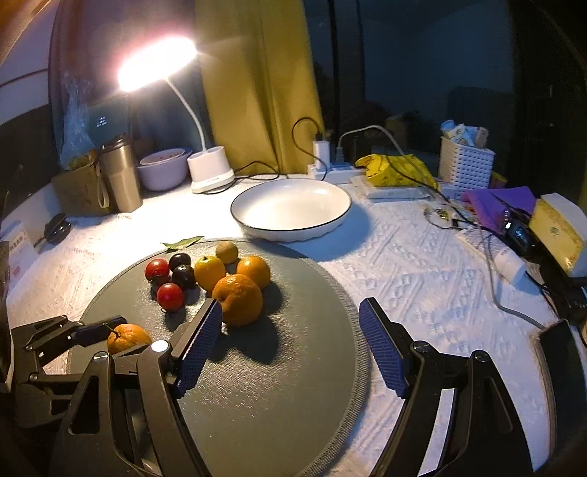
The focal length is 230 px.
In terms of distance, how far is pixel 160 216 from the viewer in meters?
0.381

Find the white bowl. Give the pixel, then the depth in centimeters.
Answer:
(290, 209), 35.6 centimeters

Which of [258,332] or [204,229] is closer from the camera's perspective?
[258,332]

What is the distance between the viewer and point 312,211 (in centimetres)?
34.3

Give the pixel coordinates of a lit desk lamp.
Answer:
[156, 64]

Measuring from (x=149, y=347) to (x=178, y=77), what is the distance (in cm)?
52.1

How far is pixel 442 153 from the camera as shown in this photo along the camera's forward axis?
0.377 metres

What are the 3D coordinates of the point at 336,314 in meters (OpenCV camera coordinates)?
(0.041, 0.066, 0.191)

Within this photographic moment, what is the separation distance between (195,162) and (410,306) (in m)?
0.492

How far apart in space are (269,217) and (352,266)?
0.152m

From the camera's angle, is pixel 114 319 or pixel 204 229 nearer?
pixel 114 319

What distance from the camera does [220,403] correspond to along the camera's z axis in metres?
0.126

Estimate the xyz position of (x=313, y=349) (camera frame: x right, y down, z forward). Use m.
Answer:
(0.018, 0.086, 0.164)

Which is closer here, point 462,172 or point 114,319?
point 114,319

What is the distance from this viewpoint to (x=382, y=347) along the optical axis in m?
0.082

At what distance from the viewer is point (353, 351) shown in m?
0.159

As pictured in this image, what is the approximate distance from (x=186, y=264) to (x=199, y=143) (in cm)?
36.5

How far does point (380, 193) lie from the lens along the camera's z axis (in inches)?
14.47

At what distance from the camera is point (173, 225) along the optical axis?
1.148 ft
